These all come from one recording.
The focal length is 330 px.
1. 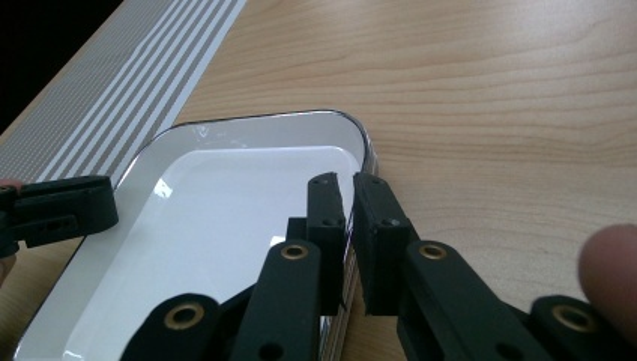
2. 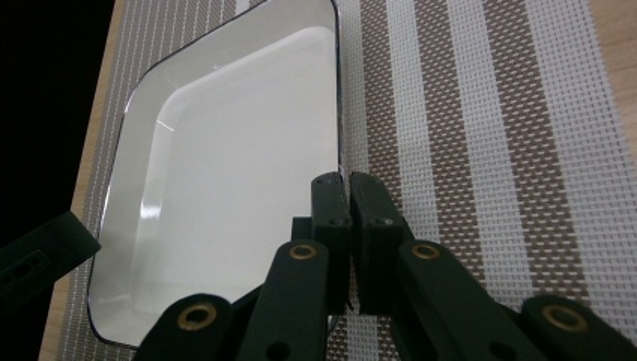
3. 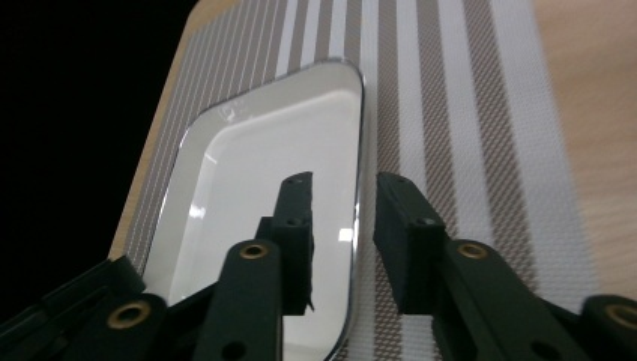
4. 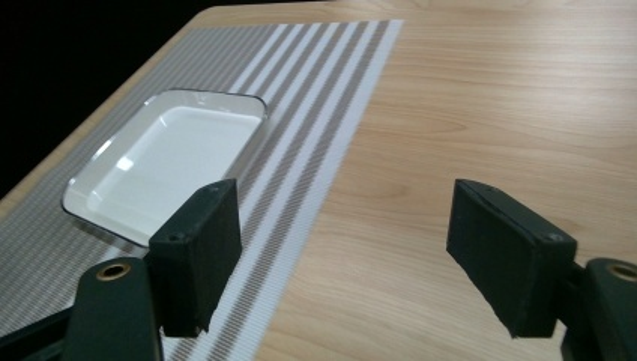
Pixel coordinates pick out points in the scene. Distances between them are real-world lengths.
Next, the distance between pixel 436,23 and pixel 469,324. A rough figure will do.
11 inches
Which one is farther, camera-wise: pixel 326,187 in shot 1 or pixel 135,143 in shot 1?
pixel 135,143 in shot 1
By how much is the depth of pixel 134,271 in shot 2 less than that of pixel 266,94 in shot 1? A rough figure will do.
2 inches
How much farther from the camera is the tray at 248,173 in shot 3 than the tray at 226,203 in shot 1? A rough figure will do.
1 inch
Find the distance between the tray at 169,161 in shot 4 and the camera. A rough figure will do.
12 inches
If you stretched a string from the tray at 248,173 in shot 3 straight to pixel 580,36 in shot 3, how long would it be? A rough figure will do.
7 inches
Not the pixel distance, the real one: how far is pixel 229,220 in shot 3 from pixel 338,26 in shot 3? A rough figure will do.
6 inches
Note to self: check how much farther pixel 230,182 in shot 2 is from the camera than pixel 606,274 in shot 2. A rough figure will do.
3 inches
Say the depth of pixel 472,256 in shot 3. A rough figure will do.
3 inches
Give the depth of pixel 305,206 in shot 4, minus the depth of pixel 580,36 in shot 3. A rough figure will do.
4 inches
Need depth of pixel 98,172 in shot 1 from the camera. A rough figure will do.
11 inches
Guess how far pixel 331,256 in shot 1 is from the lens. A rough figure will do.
3 inches
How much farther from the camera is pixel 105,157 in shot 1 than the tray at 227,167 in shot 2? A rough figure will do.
4 inches
